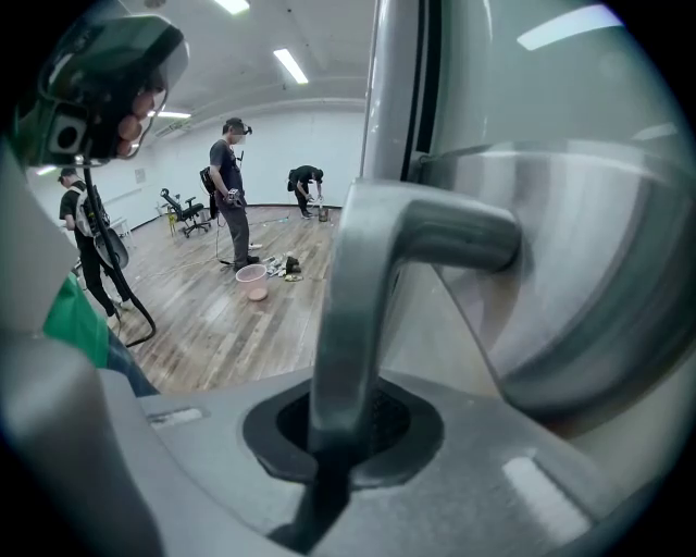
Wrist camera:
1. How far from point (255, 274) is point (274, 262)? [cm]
My estimate is 40.2 centimeters.
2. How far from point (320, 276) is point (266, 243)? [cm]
My estimate is 124.3 centimeters.
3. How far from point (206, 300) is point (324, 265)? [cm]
My estimate is 131.1 centimeters.
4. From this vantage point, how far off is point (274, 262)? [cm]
183.9 centimeters or so.
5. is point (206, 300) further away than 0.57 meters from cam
yes
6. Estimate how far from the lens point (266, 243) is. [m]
Somewhere near 2.320 meters.
